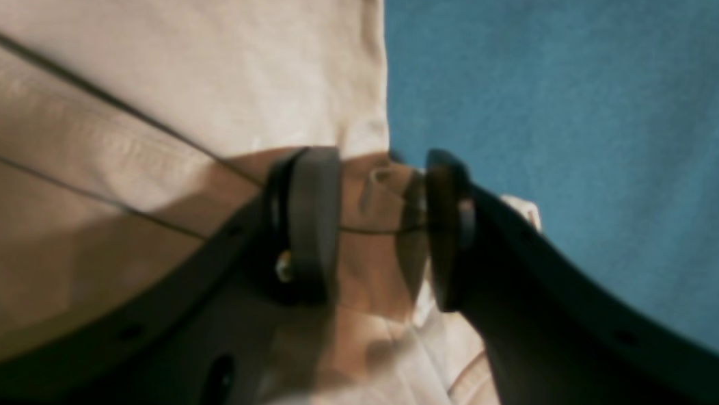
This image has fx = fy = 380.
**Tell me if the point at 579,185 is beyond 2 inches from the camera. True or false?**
true

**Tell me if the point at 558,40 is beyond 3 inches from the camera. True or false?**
true

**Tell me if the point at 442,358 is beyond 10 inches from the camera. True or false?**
false

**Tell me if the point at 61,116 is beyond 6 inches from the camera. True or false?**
false

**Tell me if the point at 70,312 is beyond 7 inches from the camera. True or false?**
false

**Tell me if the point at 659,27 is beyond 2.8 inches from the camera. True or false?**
true

